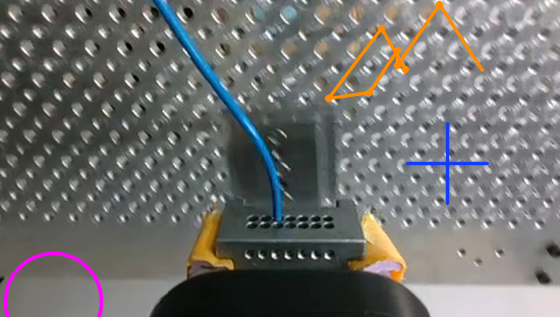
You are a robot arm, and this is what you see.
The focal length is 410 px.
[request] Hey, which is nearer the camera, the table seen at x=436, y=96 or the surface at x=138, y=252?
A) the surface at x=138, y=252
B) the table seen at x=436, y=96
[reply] B) the table seen at x=436, y=96
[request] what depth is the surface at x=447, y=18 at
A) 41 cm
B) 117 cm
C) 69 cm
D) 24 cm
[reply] D) 24 cm
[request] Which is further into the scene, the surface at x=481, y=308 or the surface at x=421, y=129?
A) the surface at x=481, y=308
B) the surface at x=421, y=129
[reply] A) the surface at x=481, y=308
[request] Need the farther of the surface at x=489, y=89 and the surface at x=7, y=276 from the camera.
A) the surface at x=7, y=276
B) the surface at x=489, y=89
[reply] A) the surface at x=7, y=276
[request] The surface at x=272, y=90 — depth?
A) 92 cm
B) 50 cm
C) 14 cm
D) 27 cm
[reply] D) 27 cm
